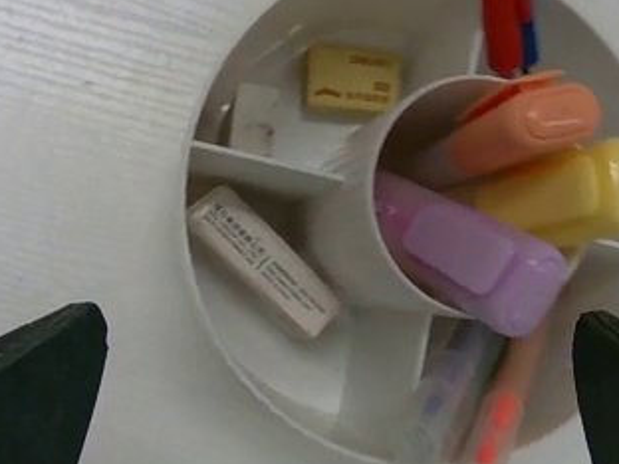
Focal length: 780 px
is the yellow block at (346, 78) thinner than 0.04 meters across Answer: yes
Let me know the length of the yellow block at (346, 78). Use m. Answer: 0.034
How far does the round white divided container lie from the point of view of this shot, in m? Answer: 0.299
